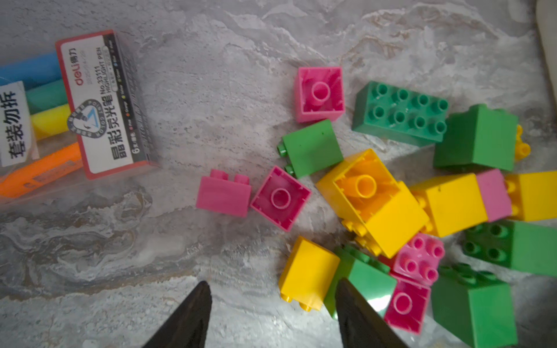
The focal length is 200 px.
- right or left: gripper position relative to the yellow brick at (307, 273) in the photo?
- left
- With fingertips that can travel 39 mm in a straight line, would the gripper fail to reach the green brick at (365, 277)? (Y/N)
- Y
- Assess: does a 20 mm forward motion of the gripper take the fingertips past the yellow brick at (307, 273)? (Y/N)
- N
